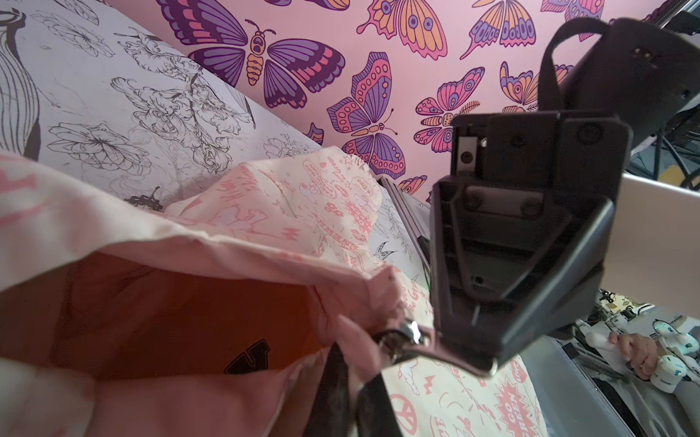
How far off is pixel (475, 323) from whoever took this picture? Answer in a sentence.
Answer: I'd say 72 mm.
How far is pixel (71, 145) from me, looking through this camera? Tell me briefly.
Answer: Around 214 mm.
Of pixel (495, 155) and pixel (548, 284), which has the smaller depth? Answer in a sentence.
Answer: Pixel (548, 284) is nearer.
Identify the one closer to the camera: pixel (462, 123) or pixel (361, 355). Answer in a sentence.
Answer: Pixel (361, 355) is closer to the camera.
